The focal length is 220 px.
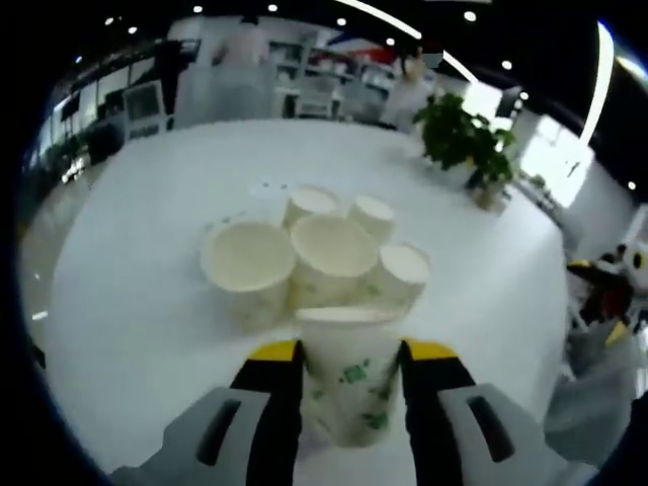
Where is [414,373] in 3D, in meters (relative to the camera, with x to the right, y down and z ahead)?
(0.028, 0.051, 0.076)

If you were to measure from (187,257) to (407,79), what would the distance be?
58.68 inches

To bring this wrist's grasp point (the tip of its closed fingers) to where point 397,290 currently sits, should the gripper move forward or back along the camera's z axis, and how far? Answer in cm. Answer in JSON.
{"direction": "forward", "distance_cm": 4.7}

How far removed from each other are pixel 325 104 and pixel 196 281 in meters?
2.804

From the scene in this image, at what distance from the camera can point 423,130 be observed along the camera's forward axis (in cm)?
60.0

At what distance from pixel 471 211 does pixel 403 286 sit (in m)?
0.508

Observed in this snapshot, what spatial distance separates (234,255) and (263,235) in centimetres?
3.0

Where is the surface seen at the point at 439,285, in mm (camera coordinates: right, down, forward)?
(136, 52, 290)

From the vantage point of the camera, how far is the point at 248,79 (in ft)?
1.987

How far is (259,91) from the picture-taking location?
2.181 feet

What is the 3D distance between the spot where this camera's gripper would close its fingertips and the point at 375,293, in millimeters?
62

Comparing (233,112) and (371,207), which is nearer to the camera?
(371,207)

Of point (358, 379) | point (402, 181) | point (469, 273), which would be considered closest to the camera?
point (358, 379)

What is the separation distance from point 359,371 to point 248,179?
385 millimetres

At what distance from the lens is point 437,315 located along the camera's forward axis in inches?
9.82

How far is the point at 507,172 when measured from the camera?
0.498m

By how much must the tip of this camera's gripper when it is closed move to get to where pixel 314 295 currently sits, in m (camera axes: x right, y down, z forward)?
(-0.023, -0.014, 0.046)

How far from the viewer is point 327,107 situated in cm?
232.4

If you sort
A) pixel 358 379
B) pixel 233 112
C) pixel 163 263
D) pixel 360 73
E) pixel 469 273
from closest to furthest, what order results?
1. pixel 358 379
2. pixel 163 263
3. pixel 469 273
4. pixel 233 112
5. pixel 360 73

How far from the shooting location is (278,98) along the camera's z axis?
6.535 feet

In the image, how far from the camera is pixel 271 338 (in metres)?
0.182

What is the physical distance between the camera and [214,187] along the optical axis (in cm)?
32.4

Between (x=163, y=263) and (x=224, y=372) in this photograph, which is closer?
(x=224, y=372)

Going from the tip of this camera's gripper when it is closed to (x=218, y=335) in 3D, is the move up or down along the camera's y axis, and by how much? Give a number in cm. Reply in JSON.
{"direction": "down", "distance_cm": 3.1}

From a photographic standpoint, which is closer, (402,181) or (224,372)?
(224,372)

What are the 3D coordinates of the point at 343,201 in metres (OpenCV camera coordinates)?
(-0.005, -0.085, 0.382)

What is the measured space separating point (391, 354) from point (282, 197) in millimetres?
314
